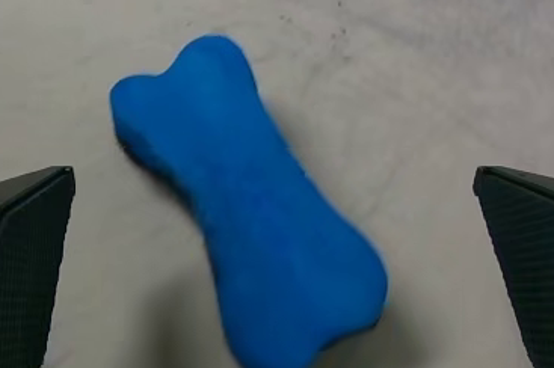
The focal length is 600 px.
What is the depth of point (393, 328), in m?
0.128
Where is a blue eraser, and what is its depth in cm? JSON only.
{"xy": [299, 278], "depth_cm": 11.4}
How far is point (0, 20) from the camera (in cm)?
17.2
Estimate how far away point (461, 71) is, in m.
0.165
